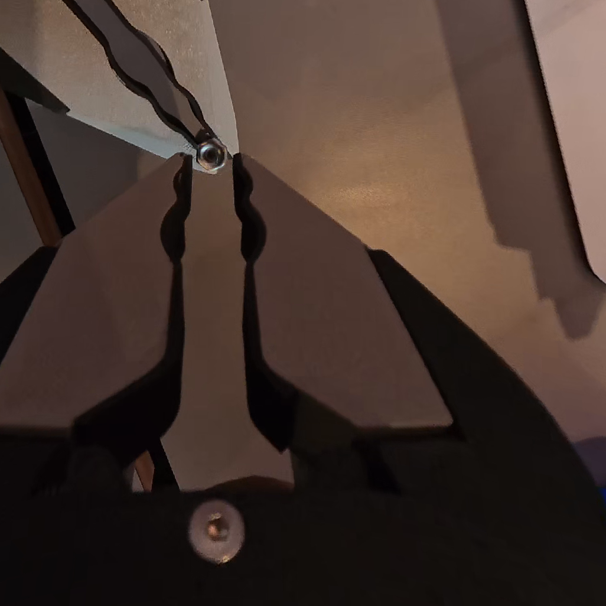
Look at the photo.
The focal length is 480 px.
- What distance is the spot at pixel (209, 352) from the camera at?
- 28.5 cm
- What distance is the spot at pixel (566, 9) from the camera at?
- 25.5 cm
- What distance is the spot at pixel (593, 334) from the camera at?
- 33.0 cm
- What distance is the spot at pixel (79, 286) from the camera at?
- 8.1 cm
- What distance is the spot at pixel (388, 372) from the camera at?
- 7.8 cm
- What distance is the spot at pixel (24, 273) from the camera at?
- 8.1 cm
